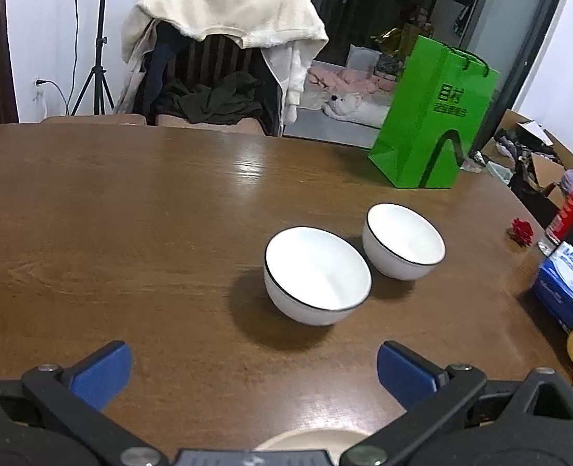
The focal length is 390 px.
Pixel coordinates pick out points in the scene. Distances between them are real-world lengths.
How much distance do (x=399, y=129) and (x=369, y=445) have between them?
68.3 centimetres

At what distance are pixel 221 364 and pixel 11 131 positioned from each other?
0.542 meters

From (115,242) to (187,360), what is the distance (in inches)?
6.82

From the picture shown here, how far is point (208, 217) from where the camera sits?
0.499 metres

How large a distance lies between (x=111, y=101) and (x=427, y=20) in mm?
3356

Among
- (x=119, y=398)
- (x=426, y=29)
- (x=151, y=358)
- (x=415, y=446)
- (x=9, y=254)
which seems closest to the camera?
(x=415, y=446)

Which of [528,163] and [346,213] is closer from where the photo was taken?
[346,213]

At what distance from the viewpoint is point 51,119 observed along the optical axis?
1.086 m

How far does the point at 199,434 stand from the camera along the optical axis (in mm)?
291

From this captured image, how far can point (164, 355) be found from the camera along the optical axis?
33.8 cm

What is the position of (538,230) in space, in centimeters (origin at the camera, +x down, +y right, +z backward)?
(-1.3, 60.2, -78.4)

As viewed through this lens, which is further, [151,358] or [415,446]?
[151,358]

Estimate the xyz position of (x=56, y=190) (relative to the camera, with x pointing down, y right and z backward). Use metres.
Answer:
(-0.061, -0.310, -0.459)

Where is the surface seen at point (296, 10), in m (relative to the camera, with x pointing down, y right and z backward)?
(-0.764, 0.048, -1.179)

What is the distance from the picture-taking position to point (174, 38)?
3.694 feet

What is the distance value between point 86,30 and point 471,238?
160.6cm

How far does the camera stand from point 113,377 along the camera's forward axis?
0.369 feet

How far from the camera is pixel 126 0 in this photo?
1.353 metres

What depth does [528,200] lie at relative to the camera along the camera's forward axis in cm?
136.1

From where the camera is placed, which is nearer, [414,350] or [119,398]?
[119,398]

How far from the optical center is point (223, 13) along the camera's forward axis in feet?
3.707

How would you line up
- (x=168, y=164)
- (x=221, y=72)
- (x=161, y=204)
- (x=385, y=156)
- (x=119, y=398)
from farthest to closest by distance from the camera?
(x=221, y=72), (x=385, y=156), (x=168, y=164), (x=161, y=204), (x=119, y=398)

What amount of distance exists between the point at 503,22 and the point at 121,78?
2.350 meters
